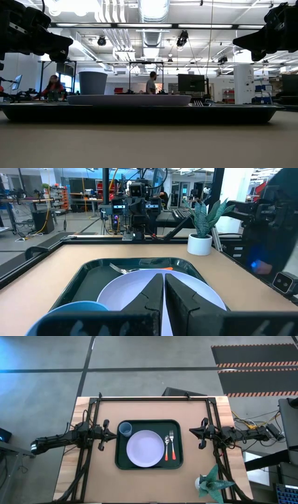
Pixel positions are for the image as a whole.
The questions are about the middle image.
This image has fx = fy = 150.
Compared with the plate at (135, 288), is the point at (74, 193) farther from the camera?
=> yep
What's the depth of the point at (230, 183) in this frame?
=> That's 3.092 m.
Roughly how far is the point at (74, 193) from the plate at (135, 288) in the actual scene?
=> About 5.172 m.
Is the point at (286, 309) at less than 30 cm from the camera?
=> nope
